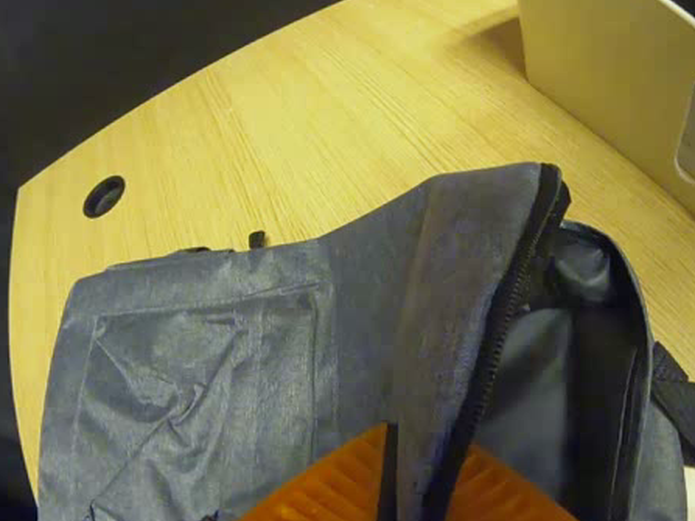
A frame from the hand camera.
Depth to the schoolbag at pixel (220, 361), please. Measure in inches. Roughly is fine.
Approximately 11 inches.

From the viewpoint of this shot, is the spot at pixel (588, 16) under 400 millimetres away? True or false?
true

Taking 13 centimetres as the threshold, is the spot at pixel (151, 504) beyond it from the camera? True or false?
true

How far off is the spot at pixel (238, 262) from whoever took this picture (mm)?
314 millimetres or so.

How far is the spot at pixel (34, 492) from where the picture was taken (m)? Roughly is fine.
Approximately 0.28 metres.

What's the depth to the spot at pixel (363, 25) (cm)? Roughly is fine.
I'd say 48 centimetres.

